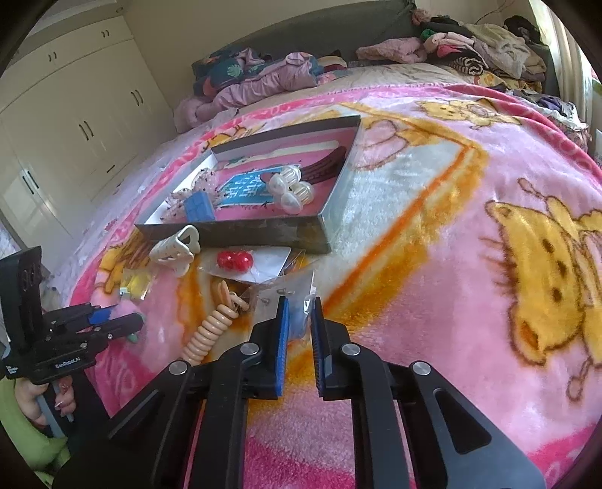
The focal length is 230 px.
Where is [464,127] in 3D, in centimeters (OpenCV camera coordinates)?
(26.4, -19.1, 25.9)

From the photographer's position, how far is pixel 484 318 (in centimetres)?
10.1

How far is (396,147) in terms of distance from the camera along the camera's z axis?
0.873 feet

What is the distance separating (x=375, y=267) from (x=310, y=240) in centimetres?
5.3

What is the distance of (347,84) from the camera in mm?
786

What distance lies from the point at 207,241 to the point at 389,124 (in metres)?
0.331

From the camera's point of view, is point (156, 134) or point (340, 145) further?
point (156, 134)

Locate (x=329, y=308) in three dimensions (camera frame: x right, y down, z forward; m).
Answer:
(0.020, 0.041, 0.150)

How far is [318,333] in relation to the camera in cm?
8.9

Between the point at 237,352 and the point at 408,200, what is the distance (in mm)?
183

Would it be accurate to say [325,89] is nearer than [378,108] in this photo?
No

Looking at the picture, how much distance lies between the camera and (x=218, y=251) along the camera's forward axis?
22.8cm

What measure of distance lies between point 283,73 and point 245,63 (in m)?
0.415

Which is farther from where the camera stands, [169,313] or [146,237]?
[146,237]

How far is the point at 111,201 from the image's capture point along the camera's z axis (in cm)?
80.8

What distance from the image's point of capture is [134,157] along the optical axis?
6.333ft

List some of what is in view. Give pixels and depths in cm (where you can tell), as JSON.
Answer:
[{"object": "bagged white earring card", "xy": [289, 296]}, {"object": "peach spiral hair tie", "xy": [211, 327]}, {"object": "red earring card", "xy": [240, 261], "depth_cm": 17.8}]

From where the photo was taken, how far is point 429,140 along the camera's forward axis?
252mm
